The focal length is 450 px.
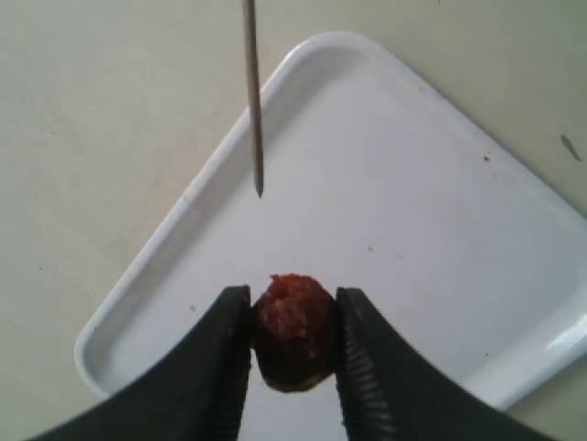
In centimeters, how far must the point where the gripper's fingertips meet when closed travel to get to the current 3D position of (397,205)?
11.4

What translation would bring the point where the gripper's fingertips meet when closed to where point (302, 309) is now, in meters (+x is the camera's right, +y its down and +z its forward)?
(0.001, -0.005, -0.008)

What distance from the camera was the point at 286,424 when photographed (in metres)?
0.27

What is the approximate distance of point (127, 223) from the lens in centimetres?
25.2

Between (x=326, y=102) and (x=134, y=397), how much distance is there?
6.49 inches

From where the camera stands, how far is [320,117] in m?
0.21

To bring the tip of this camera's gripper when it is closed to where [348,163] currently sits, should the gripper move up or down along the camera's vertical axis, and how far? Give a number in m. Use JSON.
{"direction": "up", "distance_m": 0.050}

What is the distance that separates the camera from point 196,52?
0.22 m

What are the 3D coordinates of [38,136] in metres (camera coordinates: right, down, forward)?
(-0.137, -0.034, 0.246)

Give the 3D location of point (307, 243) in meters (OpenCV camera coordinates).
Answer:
(0.008, 0.022, 0.233)

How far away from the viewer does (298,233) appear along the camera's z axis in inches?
9.14

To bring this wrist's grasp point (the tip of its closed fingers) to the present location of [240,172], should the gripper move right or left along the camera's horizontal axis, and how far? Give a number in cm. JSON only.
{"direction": "left", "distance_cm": 2.7}

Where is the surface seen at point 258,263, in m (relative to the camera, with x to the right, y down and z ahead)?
(-0.018, 0.034, 0.242)

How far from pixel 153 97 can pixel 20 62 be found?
0.07 m

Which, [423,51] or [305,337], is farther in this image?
[423,51]

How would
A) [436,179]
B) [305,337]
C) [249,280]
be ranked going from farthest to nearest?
[249,280] > [436,179] > [305,337]

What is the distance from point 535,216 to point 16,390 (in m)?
0.34

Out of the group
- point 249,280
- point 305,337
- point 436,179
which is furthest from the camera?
point 249,280

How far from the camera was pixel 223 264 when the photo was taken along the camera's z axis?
24.6 centimetres

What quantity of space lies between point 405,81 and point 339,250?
8.8 centimetres

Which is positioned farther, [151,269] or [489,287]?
[151,269]

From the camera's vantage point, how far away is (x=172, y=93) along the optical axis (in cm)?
22.4

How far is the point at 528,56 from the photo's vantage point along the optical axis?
0.19 m

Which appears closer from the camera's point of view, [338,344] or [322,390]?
[338,344]

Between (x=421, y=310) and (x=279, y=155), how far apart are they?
0.11 meters

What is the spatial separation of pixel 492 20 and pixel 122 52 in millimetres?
169

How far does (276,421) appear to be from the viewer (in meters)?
0.27
